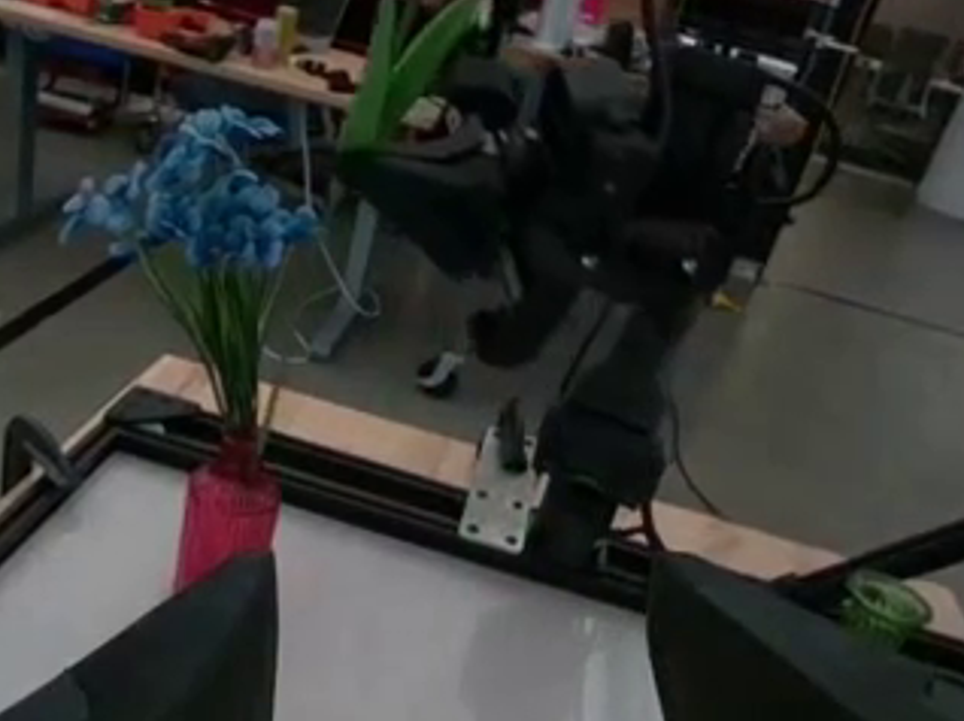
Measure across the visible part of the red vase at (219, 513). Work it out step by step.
Physical size ≈ 5.5 cm
Edge pixels: (187, 509), (274, 522)
Size in the image = √((274 - 187)² + (522 - 509)²) = 88 px
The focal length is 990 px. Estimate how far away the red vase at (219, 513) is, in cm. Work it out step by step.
Distance from the camera = focal length · physical size / size in the image = 990 · 5.5 / 88 = 61.9 cm
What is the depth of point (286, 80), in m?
2.702
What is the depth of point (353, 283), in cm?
324.6
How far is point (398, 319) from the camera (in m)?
3.393
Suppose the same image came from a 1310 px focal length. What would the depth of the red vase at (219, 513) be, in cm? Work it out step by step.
Distance from the camera = focal length · physical size / size in the image = 1310 · 5.5 / 88 = 81.9 cm
